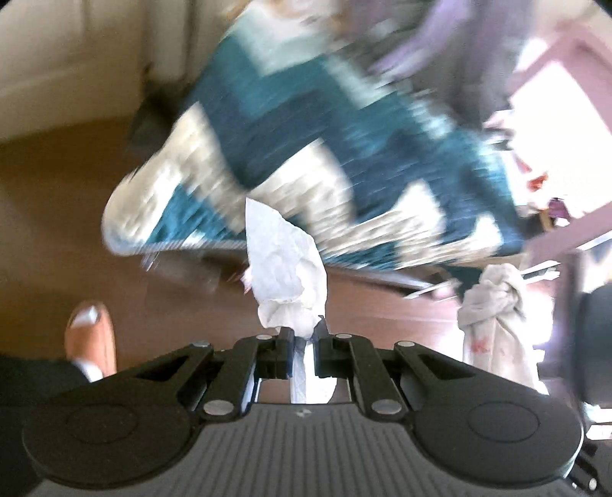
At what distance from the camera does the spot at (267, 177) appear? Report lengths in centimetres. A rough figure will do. 30 centimetres, roughly.
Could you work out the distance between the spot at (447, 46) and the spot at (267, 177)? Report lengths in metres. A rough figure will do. approx 0.41 metres
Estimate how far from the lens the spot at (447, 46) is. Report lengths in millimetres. Roughly 357 millimetres from the viewpoint.
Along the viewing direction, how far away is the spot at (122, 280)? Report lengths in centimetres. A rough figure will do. It's about 54 centimetres away.
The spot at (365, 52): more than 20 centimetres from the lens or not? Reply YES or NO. YES
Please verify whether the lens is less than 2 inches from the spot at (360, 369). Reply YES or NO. NO
